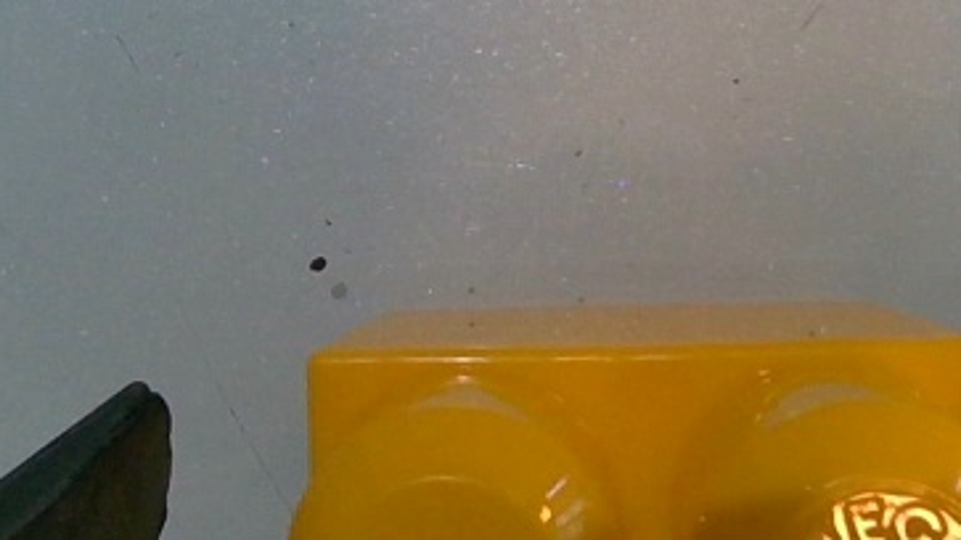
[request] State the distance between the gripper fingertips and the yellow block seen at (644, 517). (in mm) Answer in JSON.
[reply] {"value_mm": 13}
